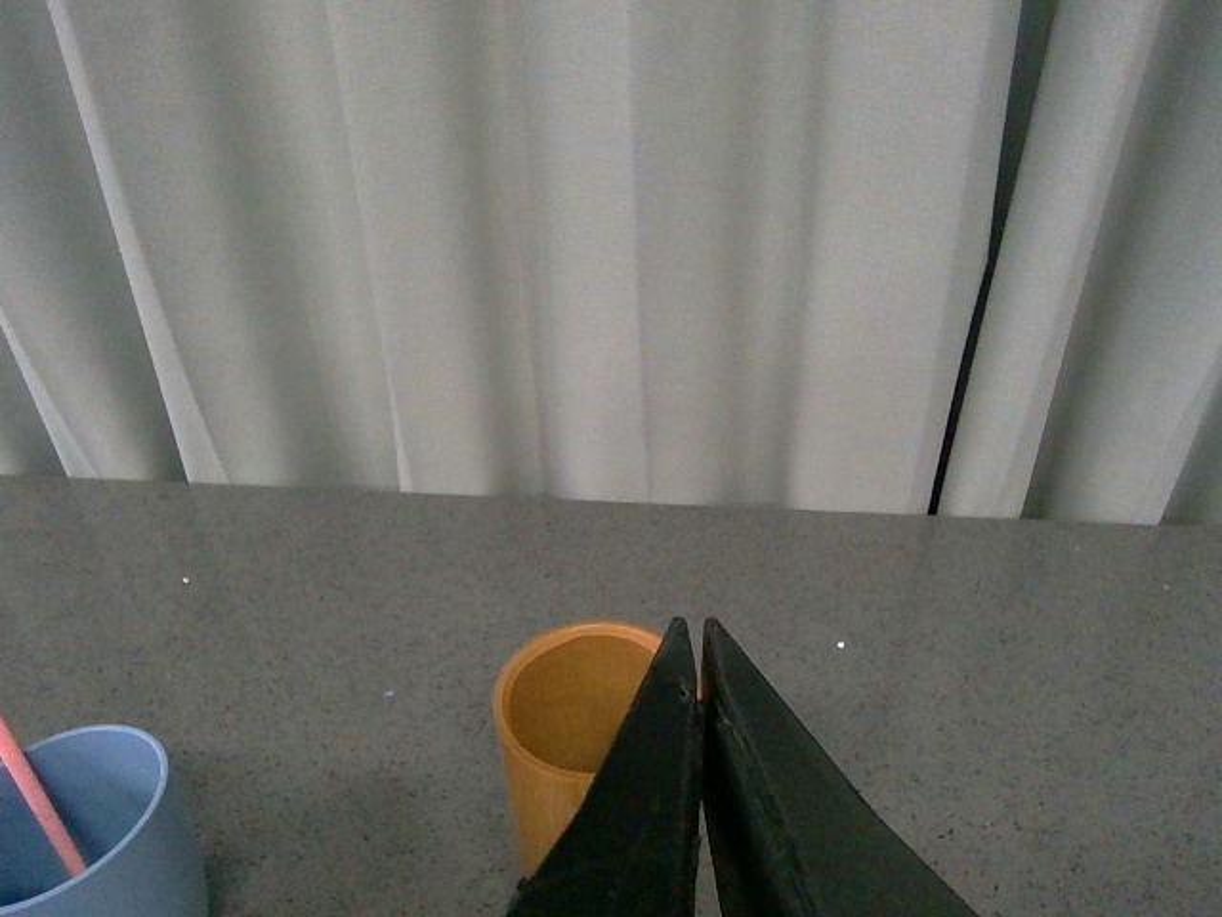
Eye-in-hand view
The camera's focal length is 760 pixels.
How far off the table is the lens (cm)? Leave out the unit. 34.5
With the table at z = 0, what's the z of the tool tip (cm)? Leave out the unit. 27.6
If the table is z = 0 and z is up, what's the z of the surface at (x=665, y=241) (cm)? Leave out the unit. 21.8
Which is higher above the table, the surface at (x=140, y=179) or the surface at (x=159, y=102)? surface at (x=159, y=102)
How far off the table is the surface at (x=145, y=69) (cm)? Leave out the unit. 32.9
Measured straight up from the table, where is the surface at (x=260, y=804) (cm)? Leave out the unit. 0.0
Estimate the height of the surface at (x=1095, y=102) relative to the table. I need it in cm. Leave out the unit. 30.4
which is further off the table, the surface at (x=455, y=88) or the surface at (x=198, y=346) surface at (x=455, y=88)
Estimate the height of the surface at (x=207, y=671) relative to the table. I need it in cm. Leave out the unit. 0.0
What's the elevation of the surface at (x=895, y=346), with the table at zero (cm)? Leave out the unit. 14.4
